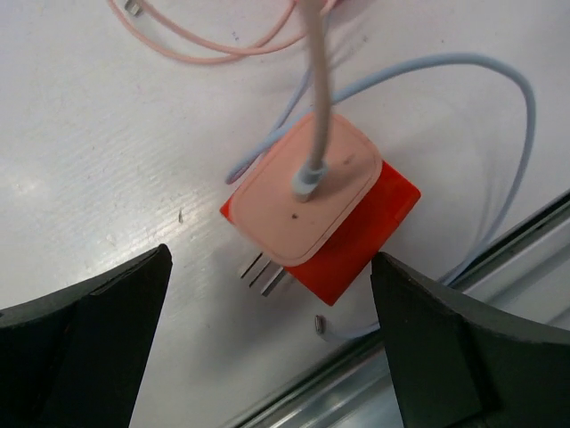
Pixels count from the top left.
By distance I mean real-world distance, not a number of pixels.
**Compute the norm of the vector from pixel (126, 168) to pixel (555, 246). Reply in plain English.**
The distance of pixel (126, 168) from pixel (555, 246) is about 24.5cm.

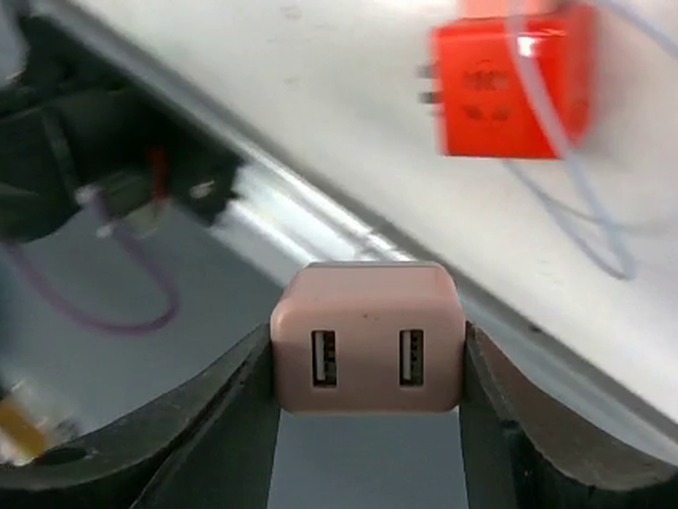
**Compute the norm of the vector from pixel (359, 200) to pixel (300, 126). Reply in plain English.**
The distance of pixel (359, 200) from pixel (300, 126) is about 6.1cm.

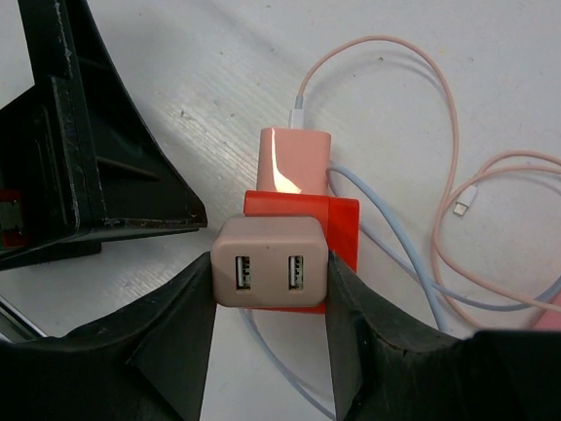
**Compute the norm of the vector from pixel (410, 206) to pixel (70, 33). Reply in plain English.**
The distance of pixel (410, 206) from pixel (70, 33) is about 20.7cm.

